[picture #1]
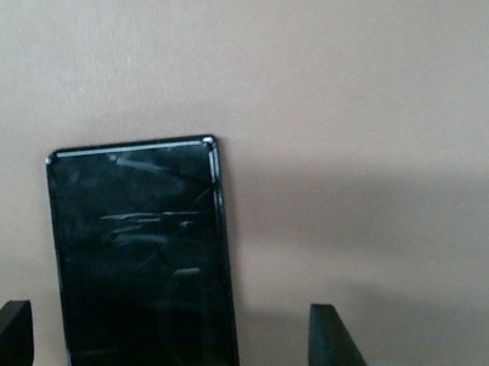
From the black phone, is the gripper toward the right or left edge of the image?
right
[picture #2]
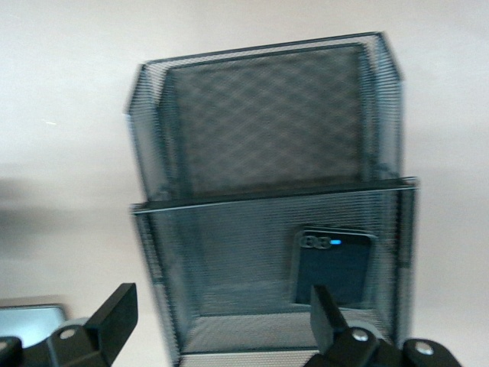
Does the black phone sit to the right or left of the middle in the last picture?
right
